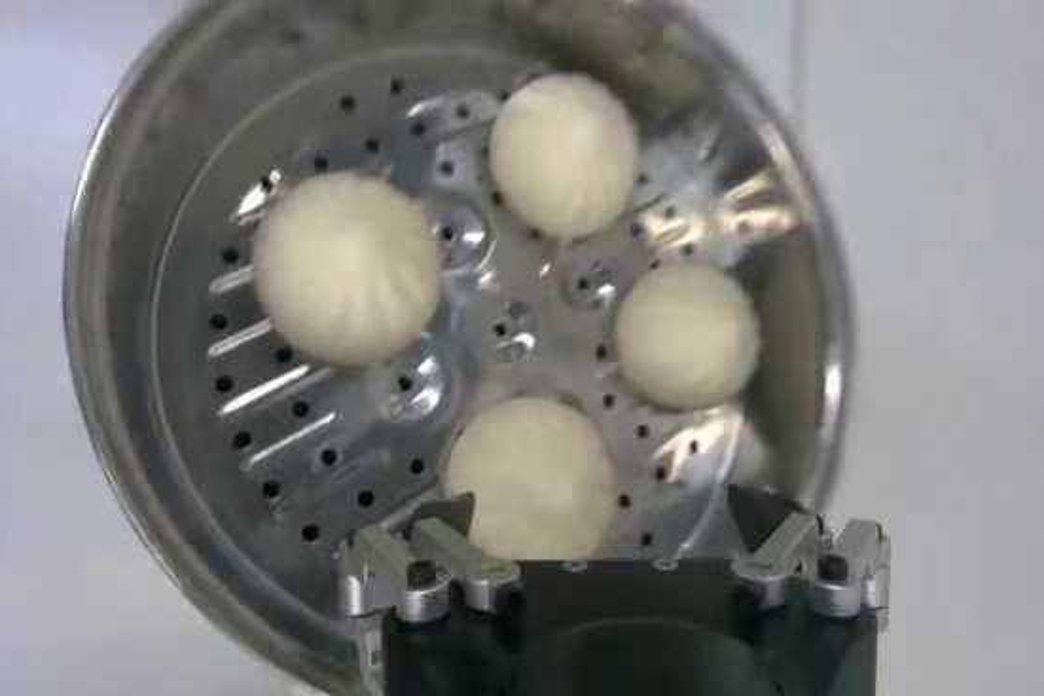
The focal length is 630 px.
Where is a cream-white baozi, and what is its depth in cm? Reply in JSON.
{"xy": [347, 256], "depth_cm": 22.8}
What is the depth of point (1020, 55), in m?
0.447
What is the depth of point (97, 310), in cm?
17.8
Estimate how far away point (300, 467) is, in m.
0.251
